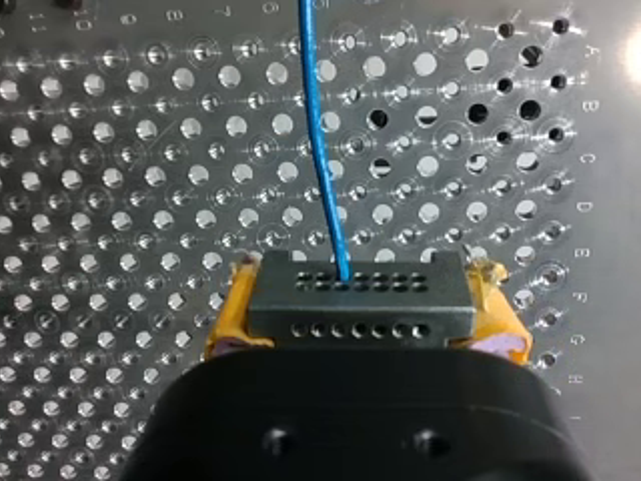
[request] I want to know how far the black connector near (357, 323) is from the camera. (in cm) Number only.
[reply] 11.2
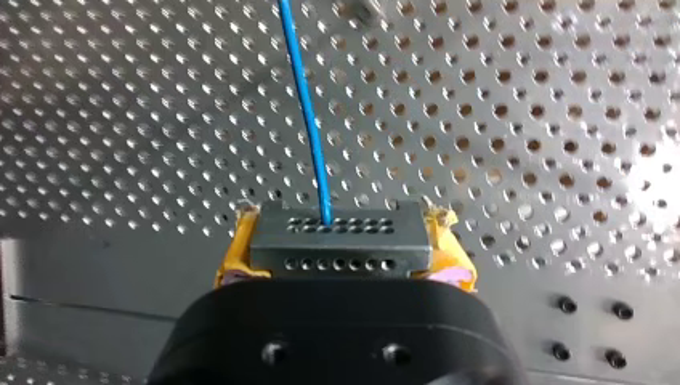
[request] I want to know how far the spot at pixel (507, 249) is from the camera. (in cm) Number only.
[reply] 31.1
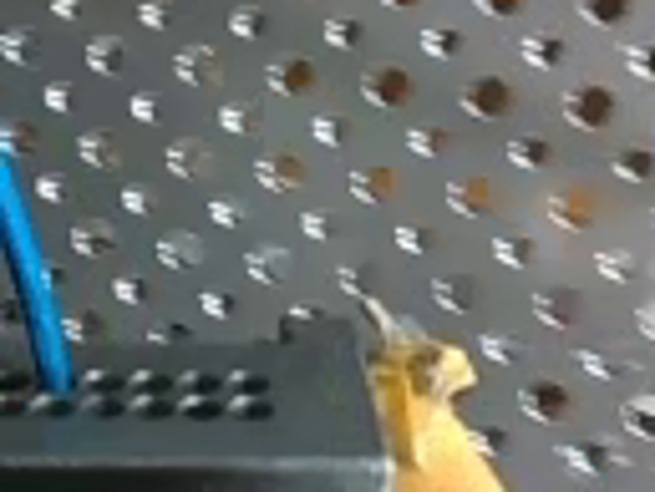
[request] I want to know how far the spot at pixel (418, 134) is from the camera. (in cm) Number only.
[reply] 34.2
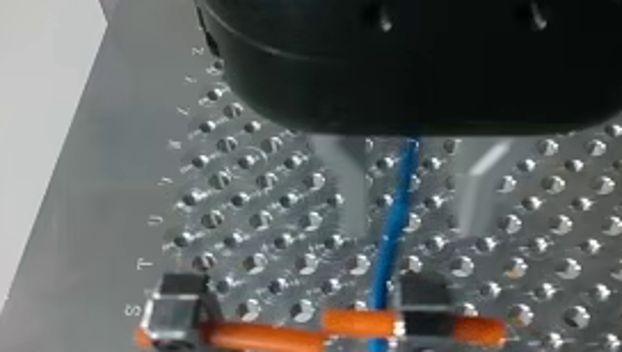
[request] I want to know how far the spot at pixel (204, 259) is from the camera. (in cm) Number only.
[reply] 27.4
